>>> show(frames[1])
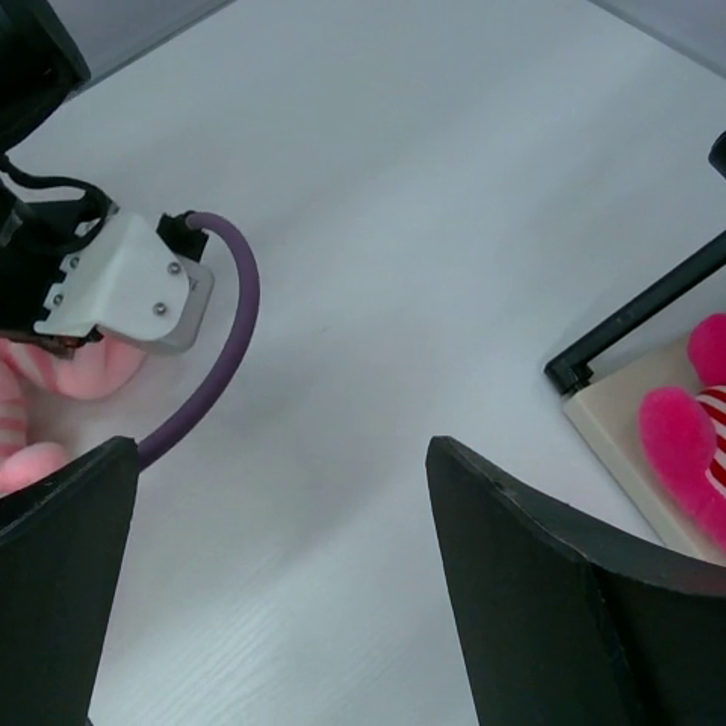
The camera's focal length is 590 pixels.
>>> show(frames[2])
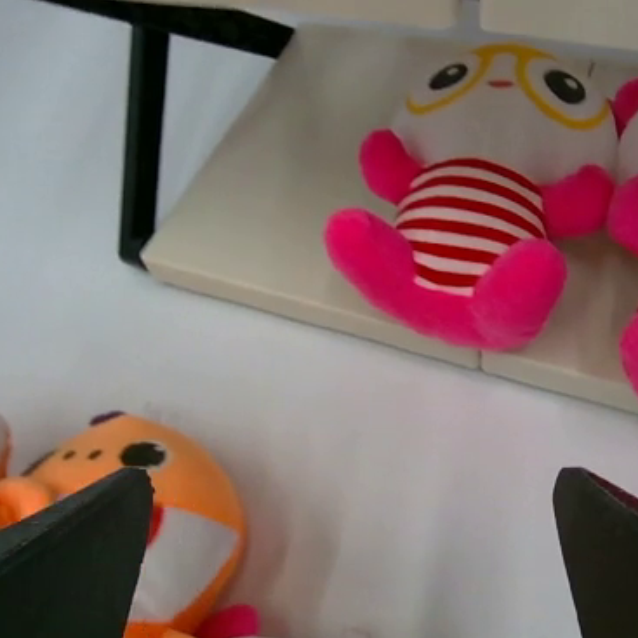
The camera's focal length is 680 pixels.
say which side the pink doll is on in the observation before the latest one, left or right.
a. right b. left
a.
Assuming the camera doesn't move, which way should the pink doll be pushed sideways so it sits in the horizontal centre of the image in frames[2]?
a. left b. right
a.
